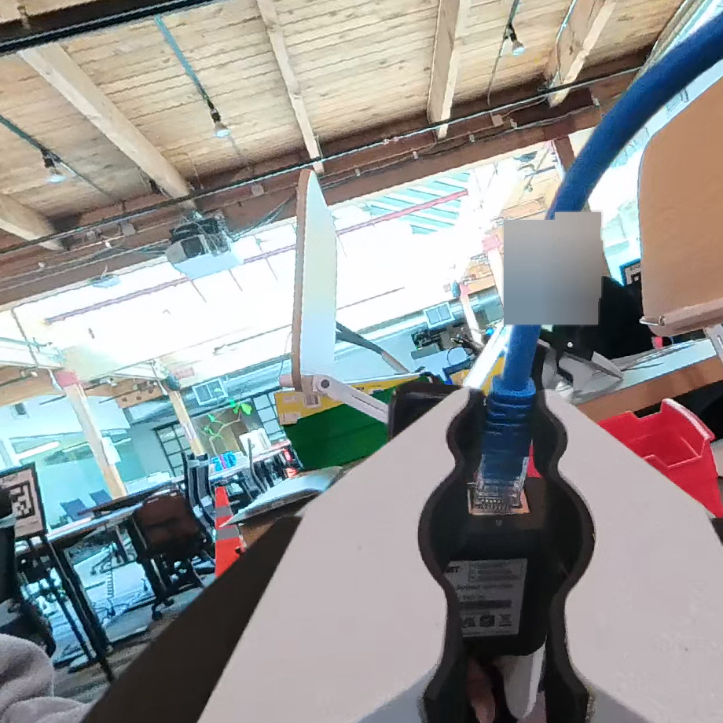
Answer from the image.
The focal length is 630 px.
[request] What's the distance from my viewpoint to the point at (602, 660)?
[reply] ~6.4 cm
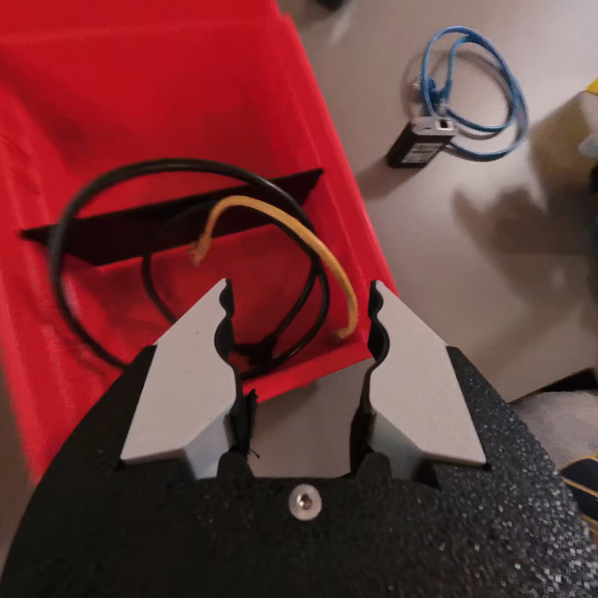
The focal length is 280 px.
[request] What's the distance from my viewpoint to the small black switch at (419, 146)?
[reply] ~29.3 cm
